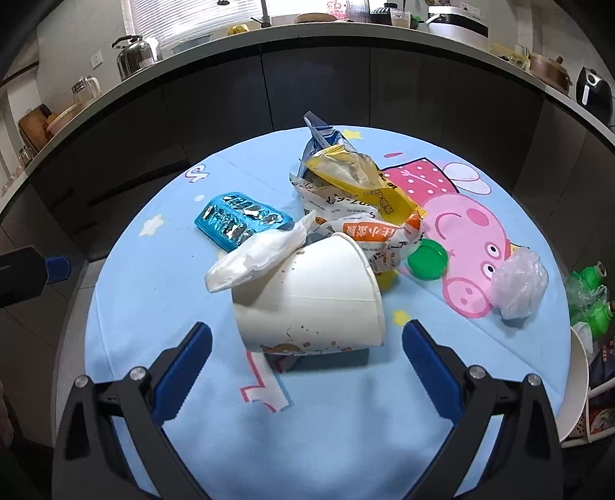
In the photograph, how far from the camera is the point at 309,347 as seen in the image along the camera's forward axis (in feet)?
0.418

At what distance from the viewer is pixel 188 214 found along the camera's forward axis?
26.4cm

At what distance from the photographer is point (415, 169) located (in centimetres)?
27.8

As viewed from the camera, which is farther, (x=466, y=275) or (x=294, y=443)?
(x=466, y=275)

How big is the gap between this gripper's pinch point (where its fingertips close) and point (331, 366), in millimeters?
43

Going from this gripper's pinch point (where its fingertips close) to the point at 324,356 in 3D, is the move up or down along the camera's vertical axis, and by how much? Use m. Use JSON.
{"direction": "down", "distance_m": 0.032}

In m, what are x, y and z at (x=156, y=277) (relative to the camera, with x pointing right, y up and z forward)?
(-0.156, -0.022, 0.207)

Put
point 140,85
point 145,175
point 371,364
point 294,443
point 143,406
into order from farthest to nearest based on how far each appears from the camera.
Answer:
point 145,175, point 140,85, point 371,364, point 294,443, point 143,406

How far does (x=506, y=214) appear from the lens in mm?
213

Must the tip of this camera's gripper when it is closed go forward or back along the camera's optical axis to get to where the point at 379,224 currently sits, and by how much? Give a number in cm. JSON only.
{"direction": "forward", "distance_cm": 2.5}

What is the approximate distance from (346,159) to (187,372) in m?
0.212

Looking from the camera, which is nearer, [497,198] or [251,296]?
[251,296]

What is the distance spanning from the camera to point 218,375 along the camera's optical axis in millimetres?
146

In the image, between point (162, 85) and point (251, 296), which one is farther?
point (162, 85)

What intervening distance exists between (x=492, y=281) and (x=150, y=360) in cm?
28.9

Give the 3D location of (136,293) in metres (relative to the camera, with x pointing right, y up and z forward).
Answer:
(-0.179, -0.039, 0.196)

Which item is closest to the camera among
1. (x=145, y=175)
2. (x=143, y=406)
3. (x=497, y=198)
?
(x=143, y=406)

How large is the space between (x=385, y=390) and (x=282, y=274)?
100 millimetres

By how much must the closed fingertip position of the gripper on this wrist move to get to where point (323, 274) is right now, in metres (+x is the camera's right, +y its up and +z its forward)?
(0.007, 0.026, 0.004)

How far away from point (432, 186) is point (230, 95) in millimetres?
691

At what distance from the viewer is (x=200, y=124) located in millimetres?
661

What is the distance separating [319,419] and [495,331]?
0.150 metres

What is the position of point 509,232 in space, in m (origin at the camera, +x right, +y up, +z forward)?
(0.228, 0.027, 0.196)

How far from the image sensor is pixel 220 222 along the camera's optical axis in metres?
0.232

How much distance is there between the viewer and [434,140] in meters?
0.797

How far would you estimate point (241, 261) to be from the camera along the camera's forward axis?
123 mm

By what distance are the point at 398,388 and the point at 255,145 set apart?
0.392m
